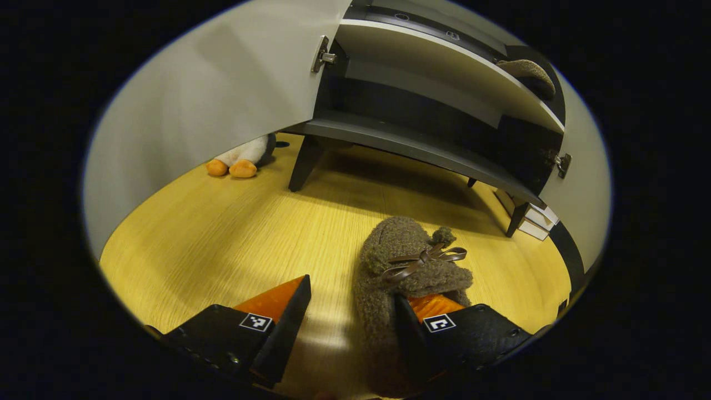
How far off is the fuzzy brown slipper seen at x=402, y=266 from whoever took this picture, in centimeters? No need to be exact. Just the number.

11

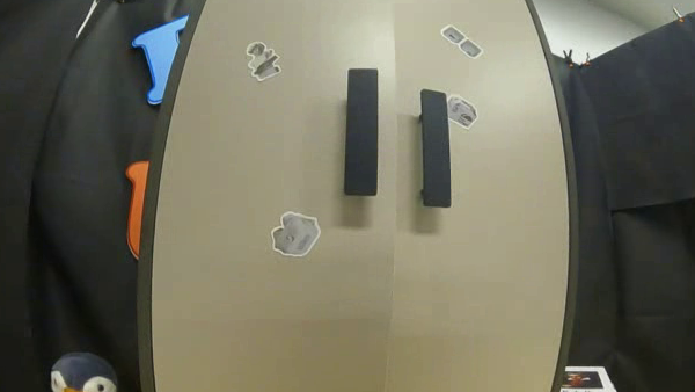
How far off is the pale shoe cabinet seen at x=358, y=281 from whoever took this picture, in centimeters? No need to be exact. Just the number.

28

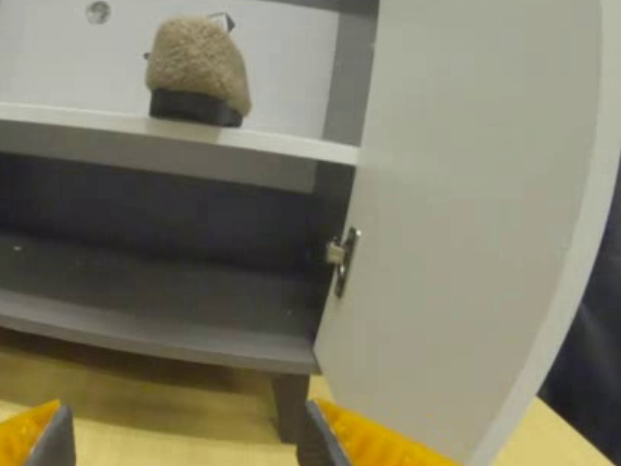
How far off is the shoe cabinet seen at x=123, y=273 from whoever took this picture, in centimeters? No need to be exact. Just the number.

50

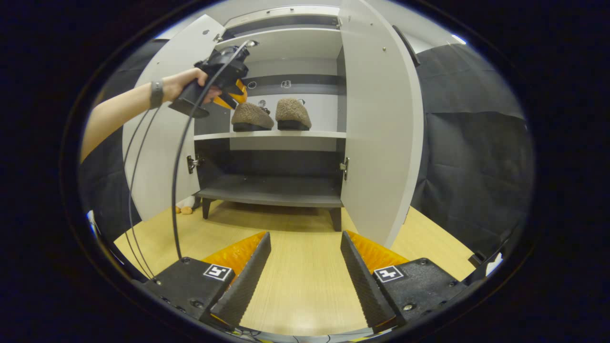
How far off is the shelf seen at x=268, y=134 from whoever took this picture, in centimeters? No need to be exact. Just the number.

34

